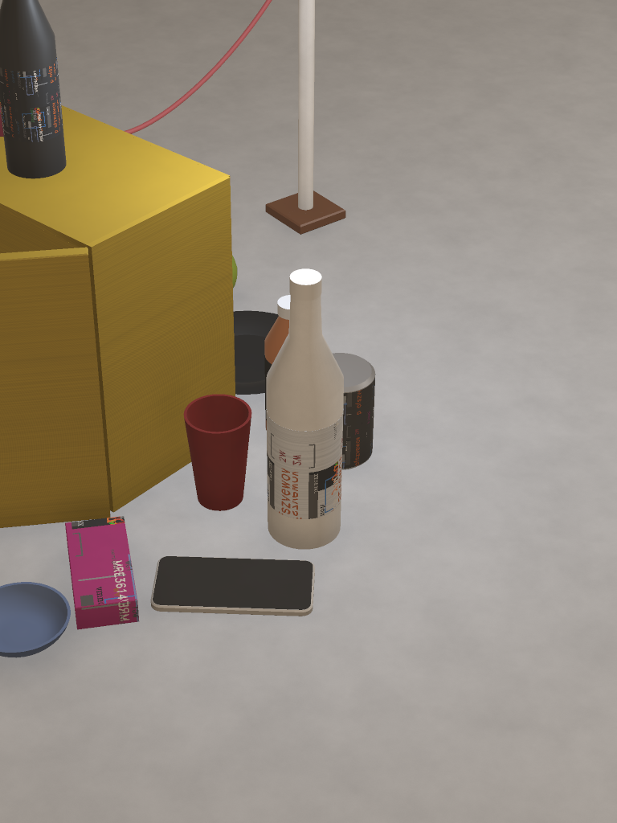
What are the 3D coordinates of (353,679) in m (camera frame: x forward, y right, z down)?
(1.473, 0.042, 0.249)

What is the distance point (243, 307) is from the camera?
2006 millimetres

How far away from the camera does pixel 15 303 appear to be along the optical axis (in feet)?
4.898

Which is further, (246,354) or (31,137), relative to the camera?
(246,354)

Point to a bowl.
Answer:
(30, 618)

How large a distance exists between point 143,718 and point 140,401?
35.2cm

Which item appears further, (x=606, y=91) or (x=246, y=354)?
(x=606, y=91)

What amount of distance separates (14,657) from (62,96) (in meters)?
1.284

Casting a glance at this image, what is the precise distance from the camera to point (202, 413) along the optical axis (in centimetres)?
166.0

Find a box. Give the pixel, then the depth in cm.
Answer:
(101,573), 154.8 cm

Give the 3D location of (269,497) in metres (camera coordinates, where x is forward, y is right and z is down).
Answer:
(1.615, -0.040, 0.087)

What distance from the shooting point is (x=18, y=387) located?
1548mm

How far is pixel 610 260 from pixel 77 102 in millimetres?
908

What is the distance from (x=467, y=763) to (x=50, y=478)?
52.1cm

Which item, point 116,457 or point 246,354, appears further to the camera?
point 246,354

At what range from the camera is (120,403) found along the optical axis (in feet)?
5.273

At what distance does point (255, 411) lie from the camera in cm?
182.1

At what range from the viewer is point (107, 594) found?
1523mm

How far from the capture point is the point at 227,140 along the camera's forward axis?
7.861 ft
